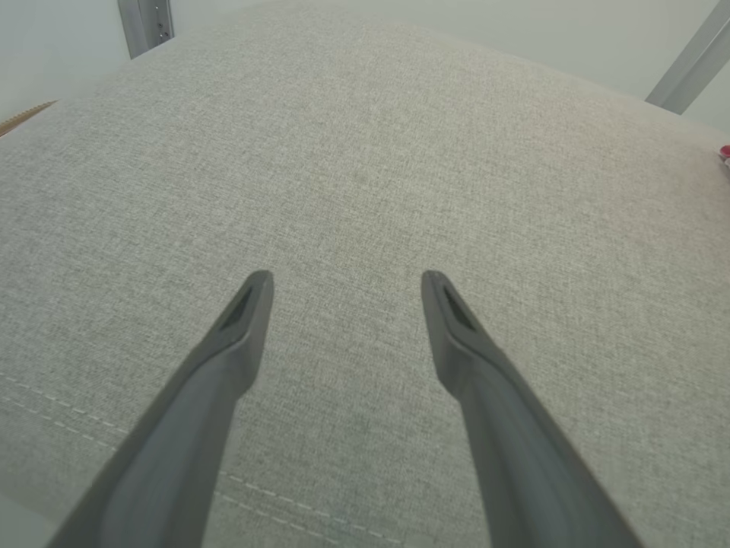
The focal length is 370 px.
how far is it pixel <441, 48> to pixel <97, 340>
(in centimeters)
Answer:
approx. 37.0 centimeters
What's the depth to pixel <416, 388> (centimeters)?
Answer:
approx. 15.1 centimeters
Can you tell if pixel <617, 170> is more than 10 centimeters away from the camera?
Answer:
yep
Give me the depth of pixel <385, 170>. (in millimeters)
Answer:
approx. 213 millimeters
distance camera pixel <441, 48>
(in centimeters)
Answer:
approx. 35.1 centimeters
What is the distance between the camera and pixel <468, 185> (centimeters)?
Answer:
approx. 21.8 centimeters
